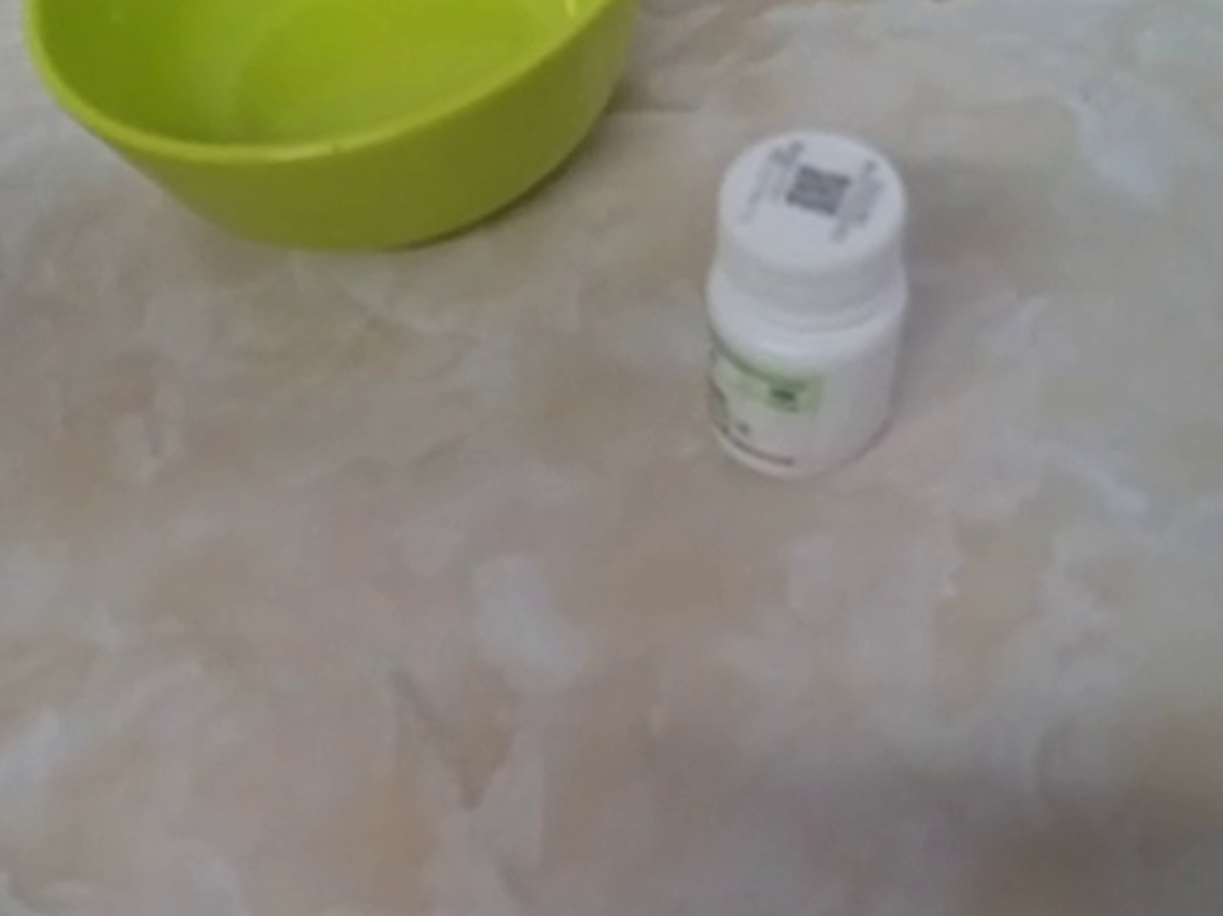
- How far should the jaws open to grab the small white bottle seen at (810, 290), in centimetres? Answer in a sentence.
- Width-wise, the small white bottle seen at (810, 290) comes in at 2.8 cm.
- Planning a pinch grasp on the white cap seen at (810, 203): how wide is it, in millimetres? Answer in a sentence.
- Measured across, the white cap seen at (810, 203) comes to 24 mm.
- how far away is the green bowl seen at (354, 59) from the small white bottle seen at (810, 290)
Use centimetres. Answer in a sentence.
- The green bowl seen at (354, 59) lies at a distance from the small white bottle seen at (810, 290) of about 12.9 cm.
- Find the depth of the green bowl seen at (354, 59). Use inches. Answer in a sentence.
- The depth of the green bowl seen at (354, 59) is 11.1 in.
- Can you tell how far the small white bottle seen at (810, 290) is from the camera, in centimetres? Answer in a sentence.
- The small white bottle seen at (810, 290) is at a depth of 19.4 cm.
